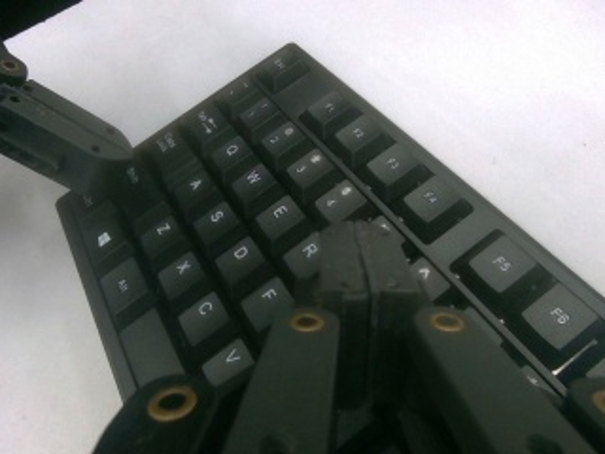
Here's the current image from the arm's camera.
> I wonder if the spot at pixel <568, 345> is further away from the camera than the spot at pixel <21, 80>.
no
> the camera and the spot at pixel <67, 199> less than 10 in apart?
yes
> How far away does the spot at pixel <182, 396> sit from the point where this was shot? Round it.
I'd say 2 in.
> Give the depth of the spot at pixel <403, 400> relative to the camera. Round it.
3 in.
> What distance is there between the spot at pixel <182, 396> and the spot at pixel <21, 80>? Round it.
Estimated: 6 in.
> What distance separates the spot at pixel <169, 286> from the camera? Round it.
I'd estimate 5 in.
